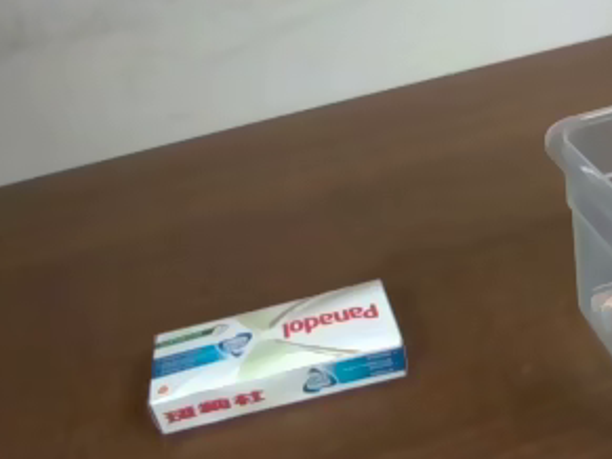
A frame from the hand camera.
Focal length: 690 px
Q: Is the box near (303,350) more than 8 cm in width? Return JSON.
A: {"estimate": false}
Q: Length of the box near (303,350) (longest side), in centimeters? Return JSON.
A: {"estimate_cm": 12.2}
